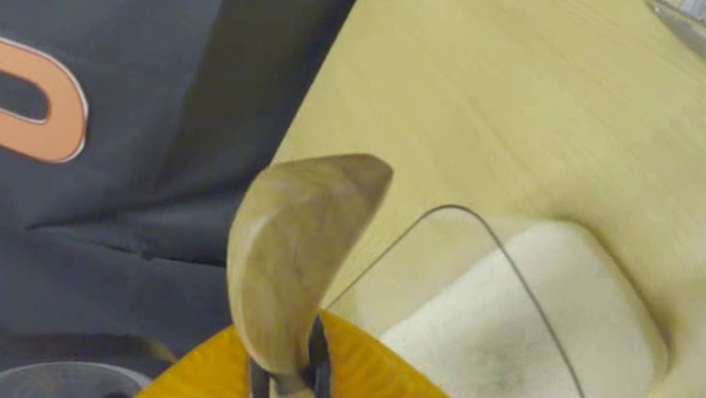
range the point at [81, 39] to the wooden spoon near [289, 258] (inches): 24
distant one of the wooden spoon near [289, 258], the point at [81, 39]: point at [81, 39]
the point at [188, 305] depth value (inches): 39
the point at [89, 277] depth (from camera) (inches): 35
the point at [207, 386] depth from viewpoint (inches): 4
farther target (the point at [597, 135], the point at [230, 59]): point at [230, 59]
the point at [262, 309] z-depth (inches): 4
